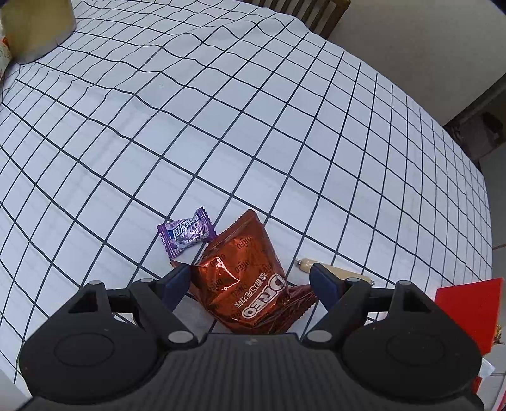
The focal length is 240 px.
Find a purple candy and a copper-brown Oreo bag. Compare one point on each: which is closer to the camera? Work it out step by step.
Purple candy: at (180, 234), depth ≈ 17.8 cm
Copper-brown Oreo bag: at (237, 279), depth ≈ 14.9 cm
Comparison: 14.9 < 17.8
Answer: copper-brown Oreo bag
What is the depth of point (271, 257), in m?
0.160
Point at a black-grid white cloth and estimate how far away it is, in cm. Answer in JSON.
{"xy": [167, 109], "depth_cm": 21.9}
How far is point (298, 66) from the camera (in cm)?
28.6
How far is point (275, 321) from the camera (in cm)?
13.9
